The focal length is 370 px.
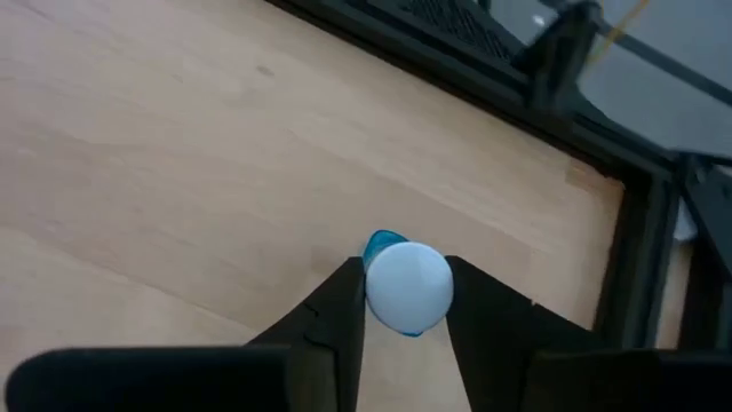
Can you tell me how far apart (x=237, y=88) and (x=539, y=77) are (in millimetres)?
167

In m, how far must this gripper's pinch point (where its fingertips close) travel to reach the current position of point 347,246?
0.082

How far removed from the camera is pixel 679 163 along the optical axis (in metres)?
0.220

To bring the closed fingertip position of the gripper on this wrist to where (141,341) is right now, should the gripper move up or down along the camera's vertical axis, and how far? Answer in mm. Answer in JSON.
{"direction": "down", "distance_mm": 40}

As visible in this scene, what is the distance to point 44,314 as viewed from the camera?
15.8 centimetres

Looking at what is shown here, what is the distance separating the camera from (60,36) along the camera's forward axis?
0.182 meters

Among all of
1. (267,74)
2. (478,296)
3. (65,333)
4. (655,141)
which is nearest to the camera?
(478,296)

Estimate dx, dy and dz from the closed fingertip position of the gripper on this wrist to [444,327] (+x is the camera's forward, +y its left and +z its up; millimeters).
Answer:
(81, -29, -43)

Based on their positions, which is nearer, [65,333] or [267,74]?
[65,333]

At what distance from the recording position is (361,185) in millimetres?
196

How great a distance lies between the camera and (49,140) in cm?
17.2

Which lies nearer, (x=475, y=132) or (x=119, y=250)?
(x=119, y=250)

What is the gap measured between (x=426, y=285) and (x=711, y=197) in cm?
22.4

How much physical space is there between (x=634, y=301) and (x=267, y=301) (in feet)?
0.636

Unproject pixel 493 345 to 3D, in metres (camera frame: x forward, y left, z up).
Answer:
(0.071, -0.024, -0.026)

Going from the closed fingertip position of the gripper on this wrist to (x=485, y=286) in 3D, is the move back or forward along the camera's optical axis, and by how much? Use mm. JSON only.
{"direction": "back", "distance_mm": 26}

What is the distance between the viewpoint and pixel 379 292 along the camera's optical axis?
9.0cm

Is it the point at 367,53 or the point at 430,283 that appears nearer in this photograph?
the point at 430,283

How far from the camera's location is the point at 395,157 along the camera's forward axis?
0.203 metres

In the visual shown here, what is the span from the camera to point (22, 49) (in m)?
0.177

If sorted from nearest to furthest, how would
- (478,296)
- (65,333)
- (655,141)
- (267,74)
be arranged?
(478,296), (65,333), (267,74), (655,141)

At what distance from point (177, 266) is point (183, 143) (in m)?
0.060

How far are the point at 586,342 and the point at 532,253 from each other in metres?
0.159

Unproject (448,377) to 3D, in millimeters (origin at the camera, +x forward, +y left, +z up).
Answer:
(185, -41, -85)

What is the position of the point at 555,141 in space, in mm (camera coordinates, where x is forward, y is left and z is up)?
(220, -112, 40)

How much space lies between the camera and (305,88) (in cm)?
20.1
